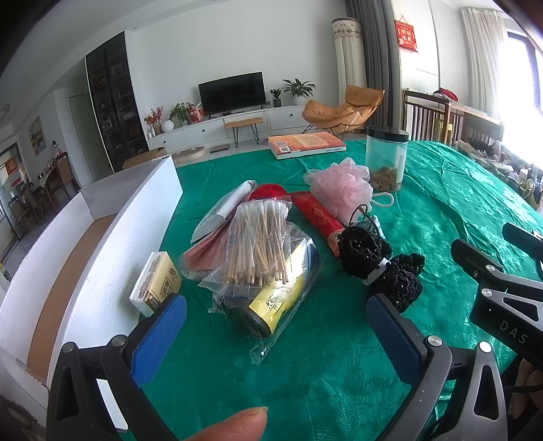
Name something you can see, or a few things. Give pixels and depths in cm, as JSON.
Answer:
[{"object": "pink bath pouf", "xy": [341, 182], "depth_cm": 27.4}, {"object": "white box", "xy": [110, 237], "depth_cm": 18.9}, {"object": "green cloth", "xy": [341, 376], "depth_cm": 14.0}]

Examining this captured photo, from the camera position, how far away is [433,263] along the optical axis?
21.6 cm

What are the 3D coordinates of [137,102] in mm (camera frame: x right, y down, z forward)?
(-1878, -1689, 2229)

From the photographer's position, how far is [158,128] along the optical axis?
257.2 cm

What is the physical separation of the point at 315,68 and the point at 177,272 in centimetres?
310.5

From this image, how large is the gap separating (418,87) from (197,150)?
290.5 cm

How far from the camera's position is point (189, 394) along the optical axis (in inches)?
5.35

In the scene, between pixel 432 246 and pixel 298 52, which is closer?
pixel 432 246

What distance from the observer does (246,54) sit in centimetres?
219.1

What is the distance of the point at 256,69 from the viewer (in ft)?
7.643

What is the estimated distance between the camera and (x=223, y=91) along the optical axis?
2.438 m

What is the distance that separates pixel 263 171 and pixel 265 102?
256.5cm

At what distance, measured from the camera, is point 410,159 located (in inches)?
19.60

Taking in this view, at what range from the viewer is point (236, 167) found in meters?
0.549

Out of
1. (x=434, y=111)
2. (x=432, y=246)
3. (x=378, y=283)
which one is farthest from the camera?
(x=434, y=111)

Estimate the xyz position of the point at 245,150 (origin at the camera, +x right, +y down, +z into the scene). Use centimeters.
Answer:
(-29.8, -82.2, 238.5)

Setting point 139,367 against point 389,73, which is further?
point 389,73

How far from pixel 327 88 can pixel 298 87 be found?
422 mm
